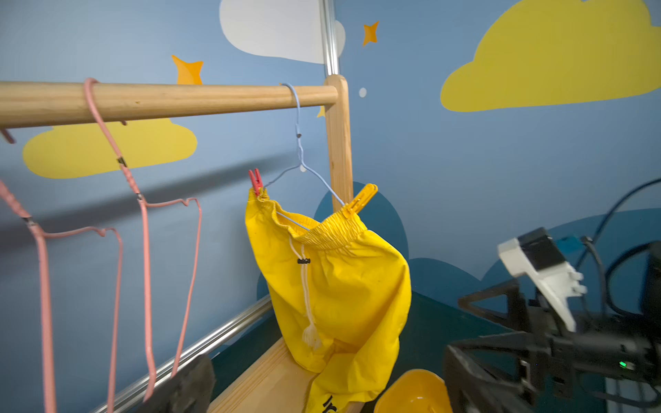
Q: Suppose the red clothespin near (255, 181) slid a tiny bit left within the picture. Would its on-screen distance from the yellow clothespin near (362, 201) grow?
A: yes
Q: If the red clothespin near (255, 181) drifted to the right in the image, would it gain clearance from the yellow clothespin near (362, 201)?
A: no
